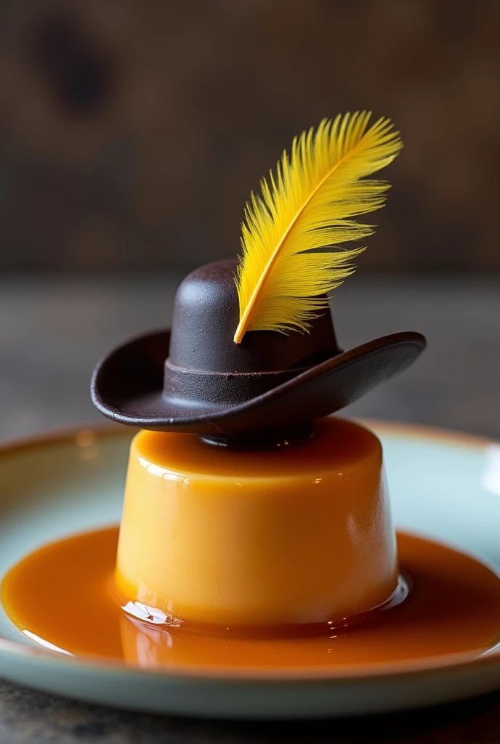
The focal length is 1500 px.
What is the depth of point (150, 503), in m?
0.379
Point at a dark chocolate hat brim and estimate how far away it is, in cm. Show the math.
Location: (267, 410)
Opposite edges: (94, 399), (421, 351)
Apparent size = √((421 - 94)² + (399 - 351)²) = 331 px
Real size ≈ 8.1 cm
Depth = focal length · real size / apparent size = 1500 · 8.1 / 331 = 36.7 cm
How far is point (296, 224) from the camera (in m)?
0.375
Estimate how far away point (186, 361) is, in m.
0.375
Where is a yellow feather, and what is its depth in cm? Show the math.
Location: (310, 222)
Opposite edges: (239, 343), (368, 113)
Apparent size = √((368 - 239)² + (343 - 113)²) = 264 px
Real size ≈ 6.6 cm
Depth = focal length · real size / apparent size = 1500 · 6.6 / 264 = 37.5 cm
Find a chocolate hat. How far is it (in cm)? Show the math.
Location: (239, 372)
Opposite edges: (94, 374), (422, 349)
Apparent size = √((422 - 94)² + (374 - 349)²) = 329 px
Real size ≈ 8.1 cm
Depth = focal length · real size / apparent size = 1500 · 8.1 / 329 = 36.9 cm
